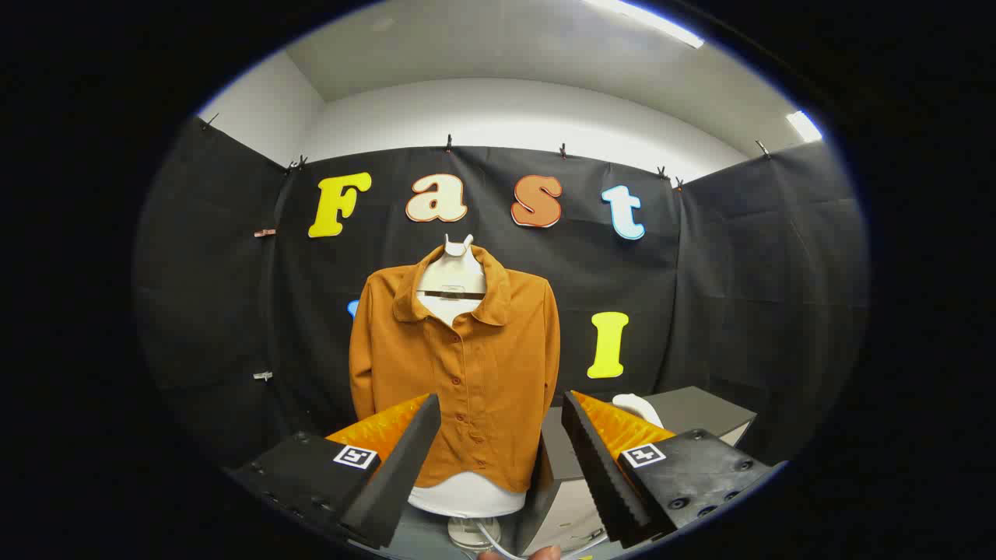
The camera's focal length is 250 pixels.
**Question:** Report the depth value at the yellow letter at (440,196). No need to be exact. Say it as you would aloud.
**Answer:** thirty-five inches

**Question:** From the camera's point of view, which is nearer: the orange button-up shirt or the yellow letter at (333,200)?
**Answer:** the orange button-up shirt

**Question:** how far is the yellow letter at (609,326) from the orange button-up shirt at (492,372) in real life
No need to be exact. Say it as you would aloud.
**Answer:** twenty-six inches

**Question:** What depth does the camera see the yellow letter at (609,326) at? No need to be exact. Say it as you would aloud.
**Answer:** thirty-seven inches

